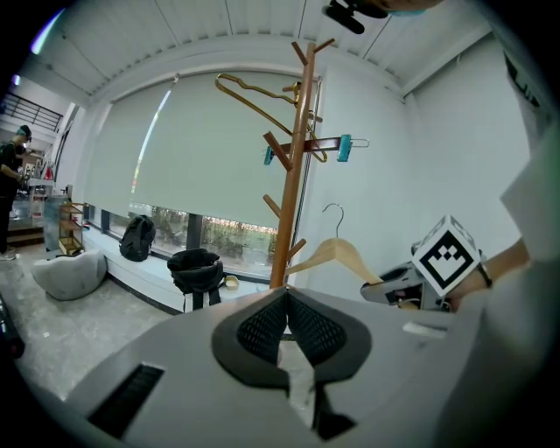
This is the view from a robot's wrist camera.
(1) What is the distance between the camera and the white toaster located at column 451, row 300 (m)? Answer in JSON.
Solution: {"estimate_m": null}
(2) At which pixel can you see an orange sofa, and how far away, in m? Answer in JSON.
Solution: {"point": null, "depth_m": null}
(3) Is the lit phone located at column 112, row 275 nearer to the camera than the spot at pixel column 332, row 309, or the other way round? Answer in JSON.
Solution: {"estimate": null}
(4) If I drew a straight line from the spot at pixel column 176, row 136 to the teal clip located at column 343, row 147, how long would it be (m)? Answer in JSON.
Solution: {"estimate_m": 1.542}
